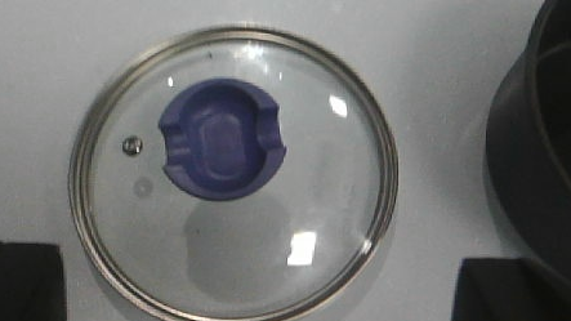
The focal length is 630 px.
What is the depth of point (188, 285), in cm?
32.0
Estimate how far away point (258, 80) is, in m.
0.358
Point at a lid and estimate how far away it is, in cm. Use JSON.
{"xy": [235, 161], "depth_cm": 29.0}
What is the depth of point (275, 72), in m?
0.359
